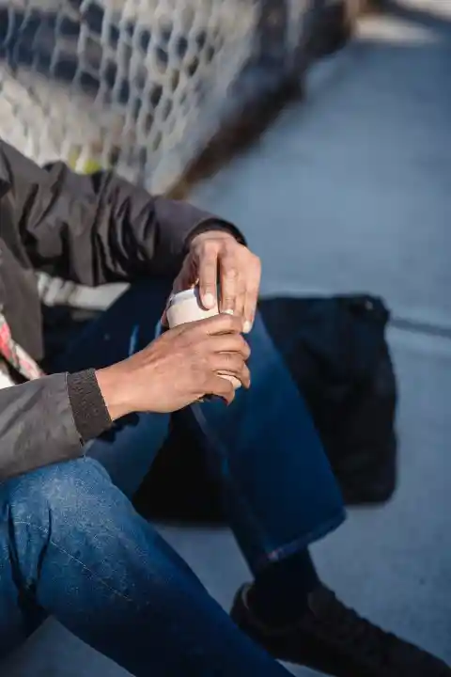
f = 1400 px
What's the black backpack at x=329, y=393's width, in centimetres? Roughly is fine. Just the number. 33
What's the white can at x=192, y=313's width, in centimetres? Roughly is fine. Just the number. 6
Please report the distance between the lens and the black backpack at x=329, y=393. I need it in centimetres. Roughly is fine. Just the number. 201
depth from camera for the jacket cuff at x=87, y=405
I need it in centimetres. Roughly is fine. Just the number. 147
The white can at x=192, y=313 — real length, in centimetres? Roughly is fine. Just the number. 13
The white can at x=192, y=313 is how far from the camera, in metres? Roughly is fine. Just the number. 1.61
